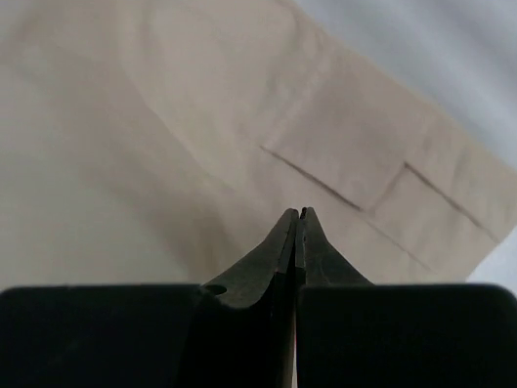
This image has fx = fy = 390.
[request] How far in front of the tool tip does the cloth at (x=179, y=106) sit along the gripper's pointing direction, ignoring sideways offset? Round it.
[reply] approximately 11 cm
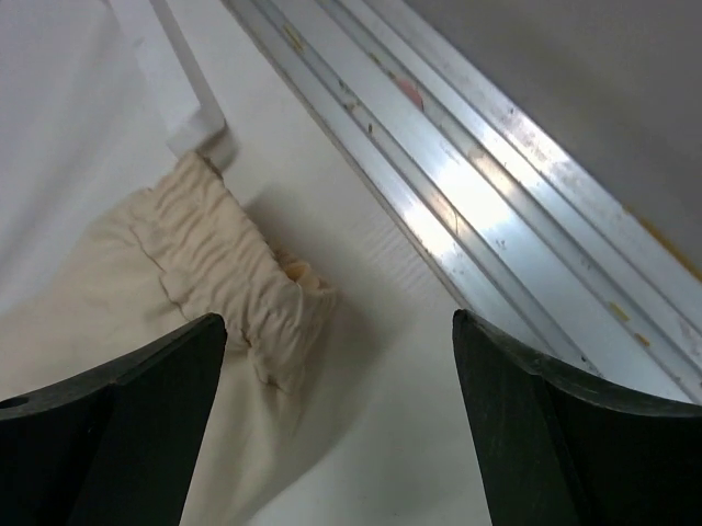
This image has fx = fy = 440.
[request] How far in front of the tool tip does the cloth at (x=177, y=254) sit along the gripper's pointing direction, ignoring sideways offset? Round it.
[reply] approximately 5 cm
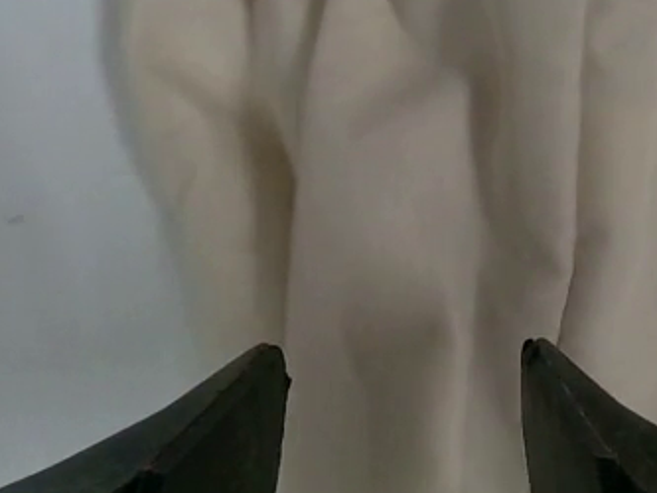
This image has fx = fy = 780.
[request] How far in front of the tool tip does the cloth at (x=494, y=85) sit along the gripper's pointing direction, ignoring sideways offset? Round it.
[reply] approximately 6 cm
